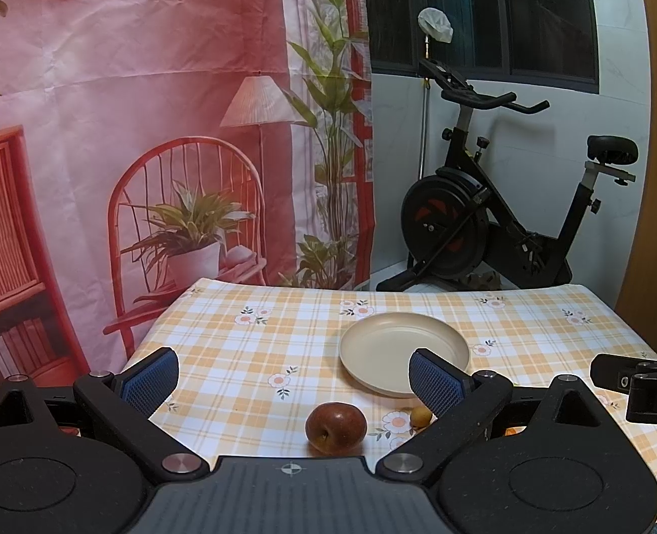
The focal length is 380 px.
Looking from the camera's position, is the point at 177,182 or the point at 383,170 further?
the point at 383,170

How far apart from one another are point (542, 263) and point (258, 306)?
113.6 cm

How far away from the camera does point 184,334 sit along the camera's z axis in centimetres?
60.9

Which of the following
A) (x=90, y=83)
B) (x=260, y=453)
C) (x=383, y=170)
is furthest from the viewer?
(x=383, y=170)

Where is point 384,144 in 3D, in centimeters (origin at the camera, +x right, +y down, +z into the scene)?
(26.9, -57.5, 169.9)

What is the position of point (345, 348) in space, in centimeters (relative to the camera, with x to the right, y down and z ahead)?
(2.7, 12.2, 55.5)

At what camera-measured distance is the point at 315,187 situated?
3.546 ft

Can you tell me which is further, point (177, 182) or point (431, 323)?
point (177, 182)

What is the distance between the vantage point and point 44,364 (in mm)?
564

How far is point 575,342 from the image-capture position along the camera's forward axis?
554mm

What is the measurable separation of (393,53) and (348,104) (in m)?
0.95

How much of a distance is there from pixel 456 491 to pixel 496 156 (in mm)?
1831

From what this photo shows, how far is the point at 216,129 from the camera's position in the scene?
0.77 meters

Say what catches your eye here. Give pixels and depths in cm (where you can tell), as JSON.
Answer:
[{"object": "small brown fruit", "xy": [421, 417]}, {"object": "red apple", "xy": [336, 427], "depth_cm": 37.7}, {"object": "plate", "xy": [403, 351]}]

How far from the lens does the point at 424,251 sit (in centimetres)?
176.3

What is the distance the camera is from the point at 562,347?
0.55 m

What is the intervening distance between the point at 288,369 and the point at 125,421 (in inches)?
19.08

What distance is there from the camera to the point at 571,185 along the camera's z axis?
1351 mm
